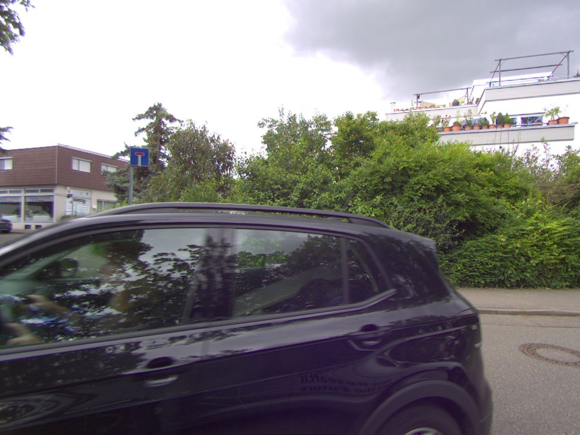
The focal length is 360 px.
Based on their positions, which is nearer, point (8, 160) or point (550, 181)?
point (550, 181)

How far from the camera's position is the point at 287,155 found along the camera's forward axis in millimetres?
9964

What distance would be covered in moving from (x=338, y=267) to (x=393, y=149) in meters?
6.41

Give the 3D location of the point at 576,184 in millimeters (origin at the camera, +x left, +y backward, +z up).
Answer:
(-7433, -8961, 820)

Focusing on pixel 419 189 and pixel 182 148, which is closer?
pixel 419 189

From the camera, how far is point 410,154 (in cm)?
845

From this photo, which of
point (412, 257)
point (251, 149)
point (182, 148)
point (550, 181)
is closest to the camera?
point (412, 257)

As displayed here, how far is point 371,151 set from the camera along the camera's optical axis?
871 centimetres

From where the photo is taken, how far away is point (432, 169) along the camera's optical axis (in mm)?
8182

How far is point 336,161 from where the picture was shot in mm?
9433

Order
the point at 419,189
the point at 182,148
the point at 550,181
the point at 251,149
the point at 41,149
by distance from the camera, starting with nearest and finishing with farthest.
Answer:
the point at 419,189 → the point at 251,149 → the point at 550,181 → the point at 182,148 → the point at 41,149

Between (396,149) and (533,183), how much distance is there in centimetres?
457

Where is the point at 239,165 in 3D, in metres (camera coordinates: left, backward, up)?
(1.29, -9.26, 1.28)

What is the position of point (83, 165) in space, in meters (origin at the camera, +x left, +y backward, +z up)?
(18.87, -33.47, 4.51)

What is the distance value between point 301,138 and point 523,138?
11218 millimetres

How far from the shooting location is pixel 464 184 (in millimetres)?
8862

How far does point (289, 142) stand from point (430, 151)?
438 cm

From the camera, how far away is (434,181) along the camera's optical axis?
26.5ft

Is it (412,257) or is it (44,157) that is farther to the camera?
(44,157)

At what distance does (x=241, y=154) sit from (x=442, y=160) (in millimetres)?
5066

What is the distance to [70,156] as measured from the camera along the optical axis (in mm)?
32215

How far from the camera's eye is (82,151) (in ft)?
109

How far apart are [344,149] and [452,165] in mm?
3085
